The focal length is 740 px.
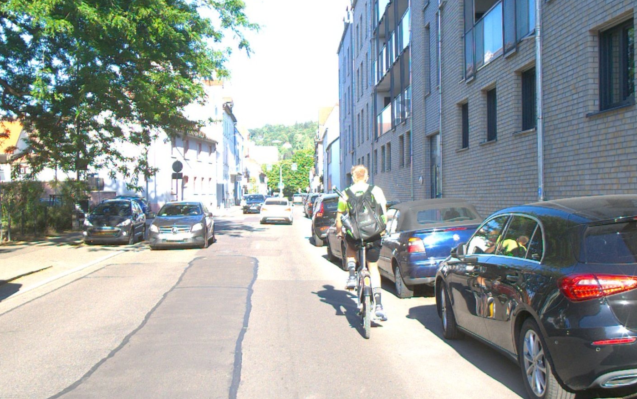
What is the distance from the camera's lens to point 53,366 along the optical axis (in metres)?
6.99

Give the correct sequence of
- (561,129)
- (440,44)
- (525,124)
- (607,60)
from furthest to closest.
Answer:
1. (440,44)
2. (525,124)
3. (561,129)
4. (607,60)

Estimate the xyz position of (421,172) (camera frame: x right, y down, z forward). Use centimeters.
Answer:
(369, -94, 2666)

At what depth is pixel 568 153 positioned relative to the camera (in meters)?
12.7

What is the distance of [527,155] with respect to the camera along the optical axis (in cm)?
1487

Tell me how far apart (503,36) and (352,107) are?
39.8 m

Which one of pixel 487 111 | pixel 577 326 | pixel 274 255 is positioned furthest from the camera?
pixel 274 255

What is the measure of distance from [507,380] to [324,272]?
30.0 feet

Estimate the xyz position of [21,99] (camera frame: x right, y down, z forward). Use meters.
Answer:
(-11.16, -3.58, 27.16)

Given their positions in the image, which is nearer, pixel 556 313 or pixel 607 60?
pixel 556 313

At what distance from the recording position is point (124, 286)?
526 inches

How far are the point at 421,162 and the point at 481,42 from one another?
8.40 metres

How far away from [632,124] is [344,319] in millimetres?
4890

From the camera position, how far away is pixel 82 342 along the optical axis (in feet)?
26.7

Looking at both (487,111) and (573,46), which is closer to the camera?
(573,46)

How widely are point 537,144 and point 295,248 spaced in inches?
386

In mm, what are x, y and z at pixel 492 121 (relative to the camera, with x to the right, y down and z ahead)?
(4245, -1809, 18206)

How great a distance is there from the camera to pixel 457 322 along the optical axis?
7963mm

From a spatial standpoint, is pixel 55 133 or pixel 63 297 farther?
pixel 55 133

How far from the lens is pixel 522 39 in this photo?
1496 centimetres

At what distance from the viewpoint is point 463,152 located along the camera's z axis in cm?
2024

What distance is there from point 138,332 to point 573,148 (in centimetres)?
785

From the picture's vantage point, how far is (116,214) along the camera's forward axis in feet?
83.6
